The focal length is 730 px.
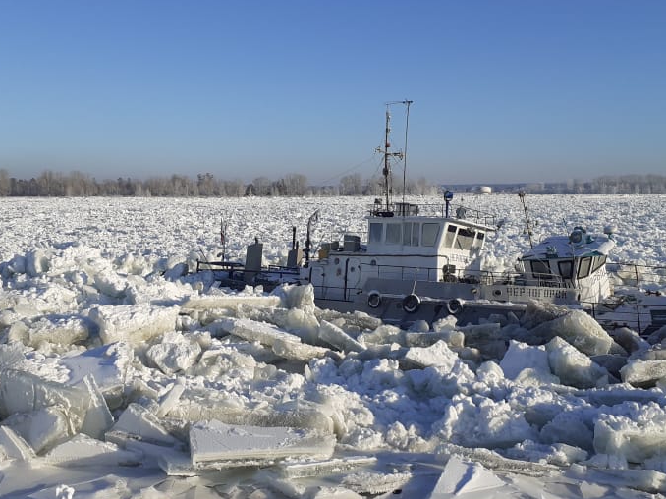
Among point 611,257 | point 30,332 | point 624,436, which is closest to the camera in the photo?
point 624,436

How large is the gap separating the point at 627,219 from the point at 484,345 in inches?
1165

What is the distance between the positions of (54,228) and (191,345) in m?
25.4

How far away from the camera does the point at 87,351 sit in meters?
8.77

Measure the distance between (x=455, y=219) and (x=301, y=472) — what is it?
8582 mm

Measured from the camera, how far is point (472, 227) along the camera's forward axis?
1421 cm

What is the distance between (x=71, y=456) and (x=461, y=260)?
30.5 ft

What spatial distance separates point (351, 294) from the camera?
1398cm

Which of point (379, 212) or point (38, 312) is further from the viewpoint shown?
point (379, 212)

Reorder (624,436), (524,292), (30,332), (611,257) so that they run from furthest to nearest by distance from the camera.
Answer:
(611,257) > (524,292) > (30,332) > (624,436)

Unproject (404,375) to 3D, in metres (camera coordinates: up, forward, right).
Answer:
(-1.47, 8.60, 0.83)

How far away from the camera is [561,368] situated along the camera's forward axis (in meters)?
8.90

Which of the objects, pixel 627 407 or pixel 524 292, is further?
pixel 524 292

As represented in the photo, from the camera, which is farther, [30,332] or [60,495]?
[30,332]

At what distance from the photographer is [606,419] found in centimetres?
700

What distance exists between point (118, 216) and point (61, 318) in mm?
31303

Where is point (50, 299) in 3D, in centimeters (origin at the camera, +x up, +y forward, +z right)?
(-78, 1146, -444)

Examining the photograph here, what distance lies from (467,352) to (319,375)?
7.78 ft

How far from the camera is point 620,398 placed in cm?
785

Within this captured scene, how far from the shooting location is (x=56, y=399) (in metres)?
6.80

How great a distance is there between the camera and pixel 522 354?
9085 mm

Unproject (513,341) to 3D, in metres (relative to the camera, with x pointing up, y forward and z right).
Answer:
(-1.17, 9.37, 2.29)

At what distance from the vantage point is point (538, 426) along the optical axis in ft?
24.5
